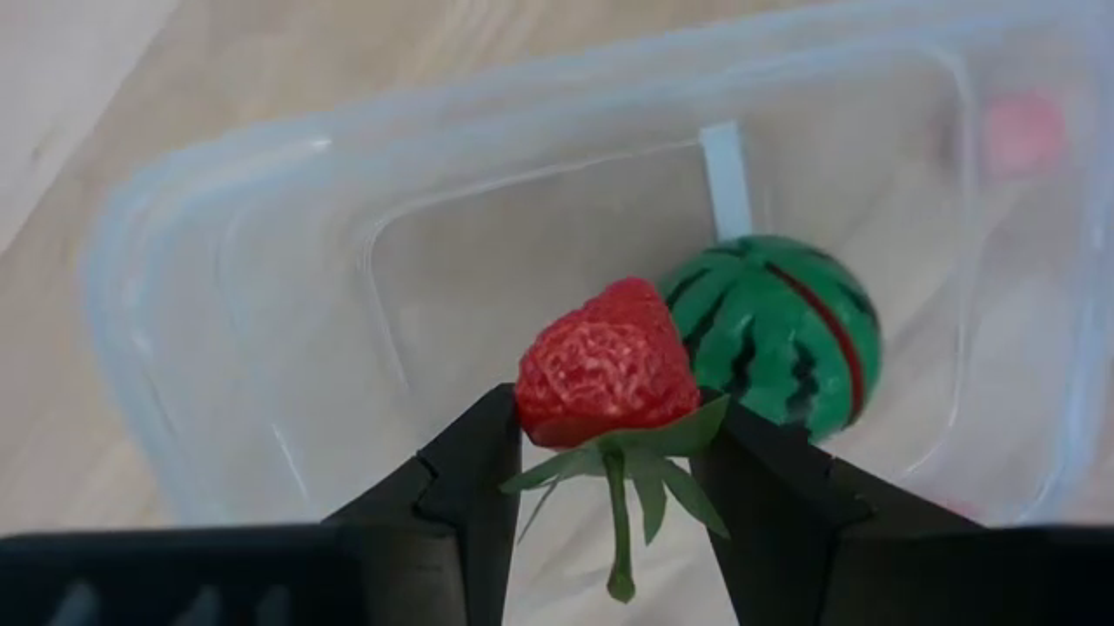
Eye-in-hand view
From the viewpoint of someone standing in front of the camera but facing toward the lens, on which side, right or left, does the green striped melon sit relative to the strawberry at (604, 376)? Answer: left
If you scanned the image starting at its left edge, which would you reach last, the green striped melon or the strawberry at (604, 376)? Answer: the green striped melon
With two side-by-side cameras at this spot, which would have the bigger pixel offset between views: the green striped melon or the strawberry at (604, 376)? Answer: the strawberry
